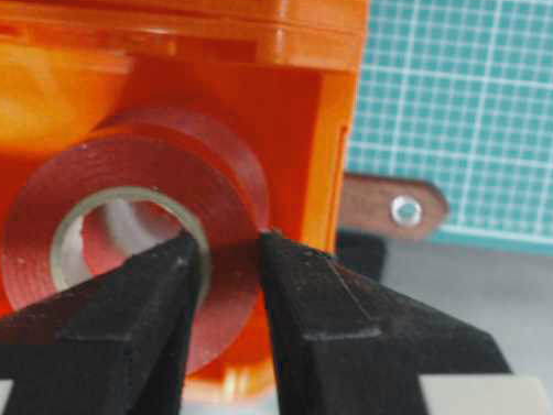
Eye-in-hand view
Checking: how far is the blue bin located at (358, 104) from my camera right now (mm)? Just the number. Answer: can't see any blue bin
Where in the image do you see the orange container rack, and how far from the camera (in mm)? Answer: (69, 79), 240 mm
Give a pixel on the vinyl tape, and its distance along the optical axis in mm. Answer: (158, 167), 155 mm
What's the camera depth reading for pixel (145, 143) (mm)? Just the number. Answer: 154
